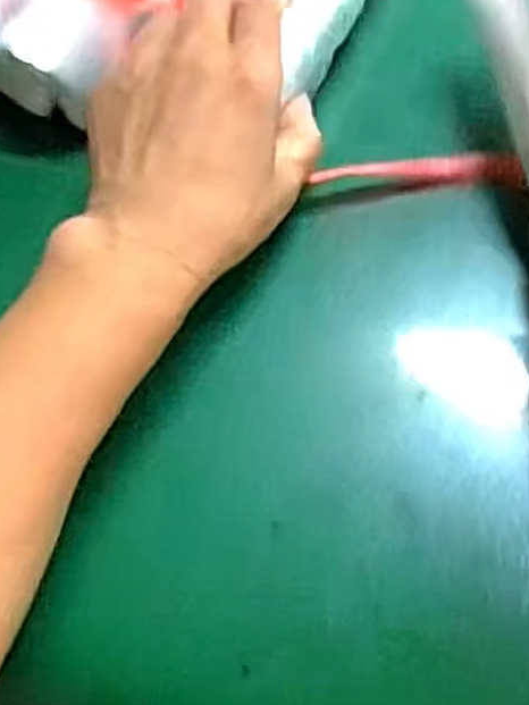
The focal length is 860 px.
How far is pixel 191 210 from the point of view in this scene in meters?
0.322

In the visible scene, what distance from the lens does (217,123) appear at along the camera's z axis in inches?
12.74

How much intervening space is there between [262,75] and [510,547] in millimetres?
204

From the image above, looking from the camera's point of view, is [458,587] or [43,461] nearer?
[43,461]

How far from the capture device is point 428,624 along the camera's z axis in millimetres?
324

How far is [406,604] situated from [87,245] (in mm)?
180

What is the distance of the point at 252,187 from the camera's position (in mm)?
329

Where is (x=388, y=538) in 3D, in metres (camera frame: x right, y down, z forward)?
(0.050, 0.075, 0.332)

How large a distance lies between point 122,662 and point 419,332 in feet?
0.606

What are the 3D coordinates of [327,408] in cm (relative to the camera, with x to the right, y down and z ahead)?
(2.7, 2.4, 35.7)

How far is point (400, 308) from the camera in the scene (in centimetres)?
37.4

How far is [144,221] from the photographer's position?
0.319 meters

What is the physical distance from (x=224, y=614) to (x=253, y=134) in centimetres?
18.5

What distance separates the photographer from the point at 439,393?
1.178 ft

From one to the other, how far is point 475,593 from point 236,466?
10.9cm

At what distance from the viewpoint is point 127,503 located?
13.95 inches

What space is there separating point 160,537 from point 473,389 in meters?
0.144

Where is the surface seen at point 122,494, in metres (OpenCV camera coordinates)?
(-0.057, 0.059, 0.355)

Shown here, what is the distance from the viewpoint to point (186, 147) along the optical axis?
0.322 m

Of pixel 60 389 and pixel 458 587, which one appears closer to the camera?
pixel 60 389
